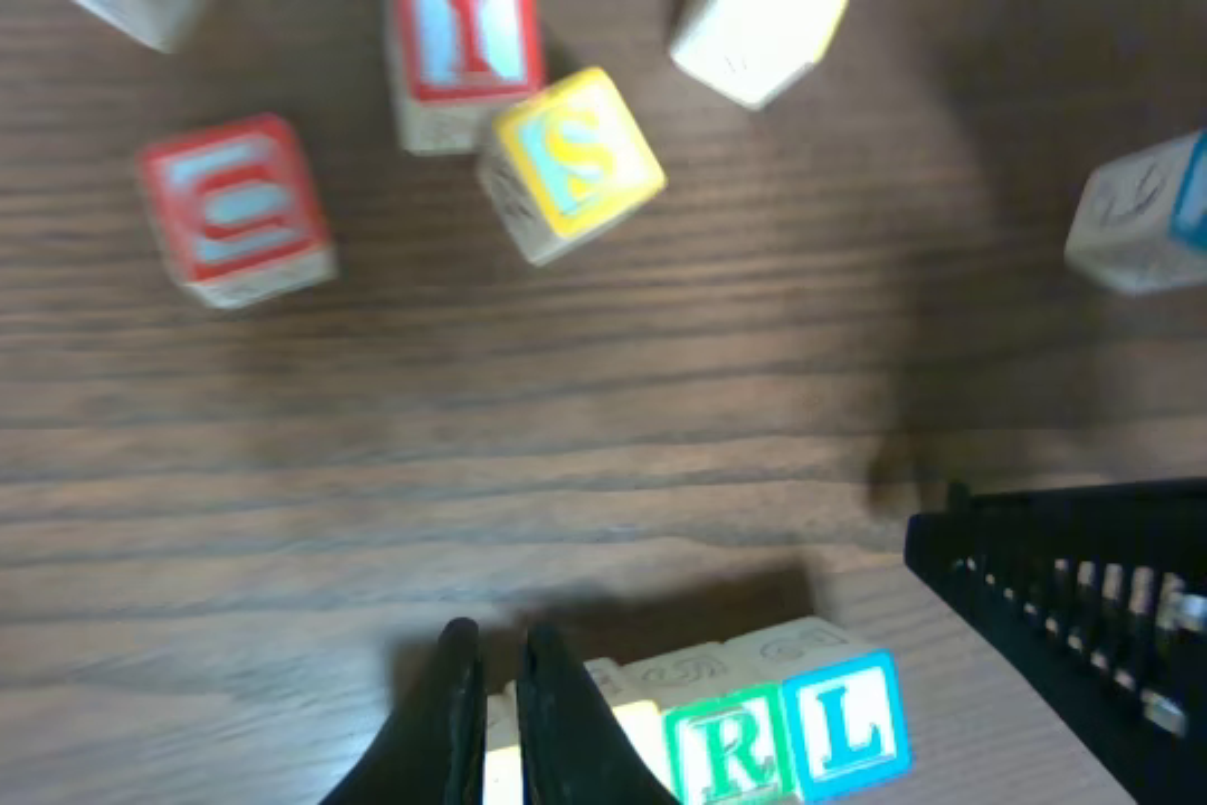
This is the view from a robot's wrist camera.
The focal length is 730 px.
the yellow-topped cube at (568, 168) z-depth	6.4 in.
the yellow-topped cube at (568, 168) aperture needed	1.5 in.
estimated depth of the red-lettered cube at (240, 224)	5.9 in.
